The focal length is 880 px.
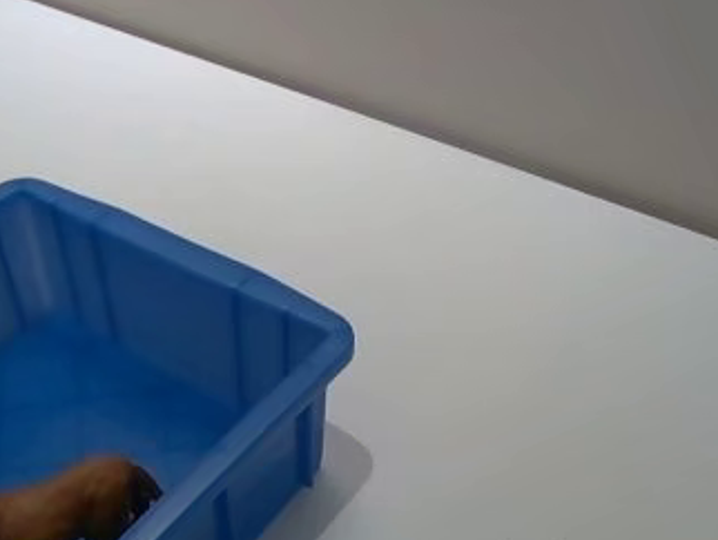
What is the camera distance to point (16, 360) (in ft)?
1.250

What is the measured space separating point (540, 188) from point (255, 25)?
0.745ft

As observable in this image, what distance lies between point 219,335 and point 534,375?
14.5cm

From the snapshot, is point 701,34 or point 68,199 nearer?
point 68,199

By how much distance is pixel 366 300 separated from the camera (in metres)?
0.436

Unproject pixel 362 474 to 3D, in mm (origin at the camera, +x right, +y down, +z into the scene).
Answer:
(1, 83, 351)

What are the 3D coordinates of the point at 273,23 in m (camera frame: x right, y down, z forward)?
(-0.058, -0.161, 0.595)

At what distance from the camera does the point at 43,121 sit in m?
0.554

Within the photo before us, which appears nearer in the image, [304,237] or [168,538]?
[168,538]

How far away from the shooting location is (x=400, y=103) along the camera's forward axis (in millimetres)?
570

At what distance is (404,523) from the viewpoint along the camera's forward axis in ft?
1.093

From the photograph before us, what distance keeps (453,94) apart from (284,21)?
0.127 metres

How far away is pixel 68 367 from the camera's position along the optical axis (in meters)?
0.380

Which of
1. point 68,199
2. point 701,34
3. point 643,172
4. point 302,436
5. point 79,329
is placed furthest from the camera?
point 643,172

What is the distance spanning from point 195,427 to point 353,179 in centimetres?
20.7

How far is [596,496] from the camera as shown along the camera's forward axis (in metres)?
0.348

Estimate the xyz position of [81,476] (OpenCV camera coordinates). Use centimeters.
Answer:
(-9.2, 6.8, 27.9)

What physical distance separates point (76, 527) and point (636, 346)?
0.267 m

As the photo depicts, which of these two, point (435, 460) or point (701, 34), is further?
point (701, 34)

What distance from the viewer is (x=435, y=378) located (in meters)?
0.396

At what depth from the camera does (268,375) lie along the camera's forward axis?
1.127 feet

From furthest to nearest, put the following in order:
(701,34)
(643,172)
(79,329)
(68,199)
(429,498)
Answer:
(643,172), (701,34), (79,329), (68,199), (429,498)

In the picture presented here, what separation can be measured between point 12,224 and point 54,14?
0.363 m
